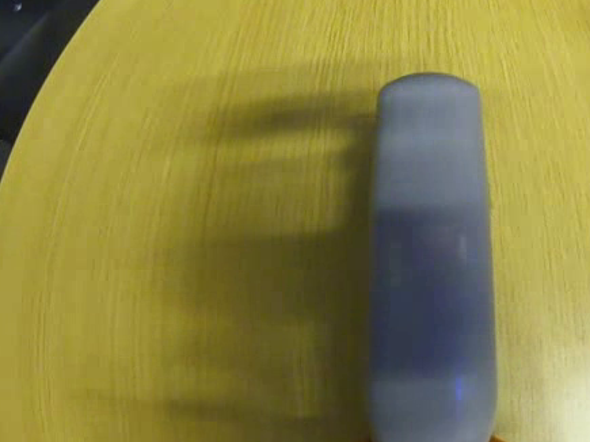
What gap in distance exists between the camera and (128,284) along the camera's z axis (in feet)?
0.69

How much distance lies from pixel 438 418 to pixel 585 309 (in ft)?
0.32

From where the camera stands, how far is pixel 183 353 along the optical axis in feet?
0.62

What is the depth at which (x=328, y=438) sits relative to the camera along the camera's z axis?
0.16 metres

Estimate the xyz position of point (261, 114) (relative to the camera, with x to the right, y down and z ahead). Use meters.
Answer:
(-0.019, -0.060, 0.215)

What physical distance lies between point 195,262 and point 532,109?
0.18m

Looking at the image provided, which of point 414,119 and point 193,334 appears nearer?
point 414,119

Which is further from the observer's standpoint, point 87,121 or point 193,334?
point 87,121

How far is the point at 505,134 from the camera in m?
0.17

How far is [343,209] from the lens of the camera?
18.5 cm

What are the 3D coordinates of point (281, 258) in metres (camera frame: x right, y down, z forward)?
(-0.006, 0.018, 0.187)

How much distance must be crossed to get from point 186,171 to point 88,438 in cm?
17.4

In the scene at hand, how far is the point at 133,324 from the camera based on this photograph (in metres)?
0.20

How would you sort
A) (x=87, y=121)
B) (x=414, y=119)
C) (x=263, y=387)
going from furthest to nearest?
(x=87, y=121), (x=263, y=387), (x=414, y=119)

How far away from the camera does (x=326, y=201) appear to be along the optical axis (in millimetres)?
189

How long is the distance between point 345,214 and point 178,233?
0.08m

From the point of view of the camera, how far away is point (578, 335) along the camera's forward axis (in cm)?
13.7
